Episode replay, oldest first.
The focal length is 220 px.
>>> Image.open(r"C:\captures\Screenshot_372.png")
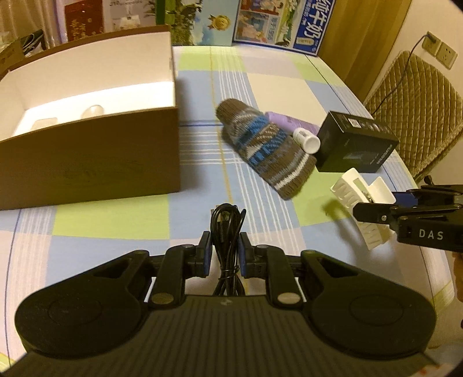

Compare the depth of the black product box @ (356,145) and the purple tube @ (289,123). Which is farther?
The purple tube.
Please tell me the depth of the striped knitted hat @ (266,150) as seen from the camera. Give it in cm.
25.1 cm.
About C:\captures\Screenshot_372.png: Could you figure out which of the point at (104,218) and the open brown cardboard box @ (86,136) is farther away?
The point at (104,218).
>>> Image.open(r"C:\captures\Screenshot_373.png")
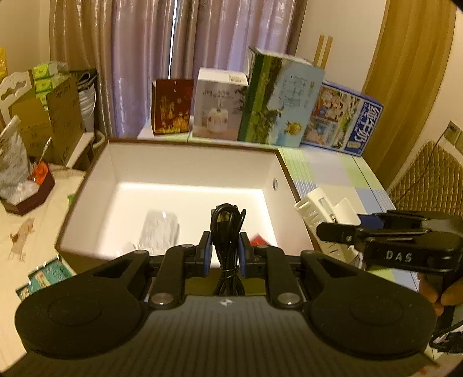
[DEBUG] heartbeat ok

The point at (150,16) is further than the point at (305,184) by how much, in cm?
47.2 cm.
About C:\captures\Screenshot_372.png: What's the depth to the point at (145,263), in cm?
8.7 cm.
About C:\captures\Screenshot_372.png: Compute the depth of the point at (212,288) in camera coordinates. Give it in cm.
18.8 cm.
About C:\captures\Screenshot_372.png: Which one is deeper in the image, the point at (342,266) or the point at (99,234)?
The point at (99,234).
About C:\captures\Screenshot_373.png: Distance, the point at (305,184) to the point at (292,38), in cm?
119.8 cm.
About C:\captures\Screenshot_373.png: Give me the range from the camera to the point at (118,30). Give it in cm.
102.9 cm.
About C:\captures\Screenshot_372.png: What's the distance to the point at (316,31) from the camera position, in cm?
49.2 cm.
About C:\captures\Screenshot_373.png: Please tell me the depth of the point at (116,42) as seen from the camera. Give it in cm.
108.3 cm.
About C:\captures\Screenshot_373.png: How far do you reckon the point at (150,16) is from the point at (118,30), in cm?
23.2 cm.
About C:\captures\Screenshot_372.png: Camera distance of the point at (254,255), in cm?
10.1 cm.
